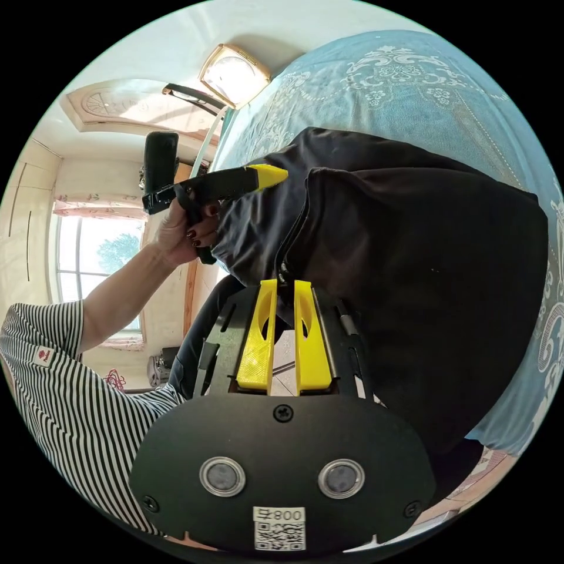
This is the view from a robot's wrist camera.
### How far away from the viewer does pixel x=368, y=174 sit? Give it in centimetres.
around 16.2 centimetres

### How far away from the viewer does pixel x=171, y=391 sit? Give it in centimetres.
around 32.7 centimetres

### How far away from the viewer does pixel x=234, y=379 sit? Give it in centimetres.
around 6.1 centimetres

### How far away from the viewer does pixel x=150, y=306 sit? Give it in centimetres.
around 303.1 centimetres

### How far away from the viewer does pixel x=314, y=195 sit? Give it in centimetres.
around 22.0 centimetres

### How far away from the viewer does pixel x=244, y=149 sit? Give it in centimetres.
around 51.4 centimetres

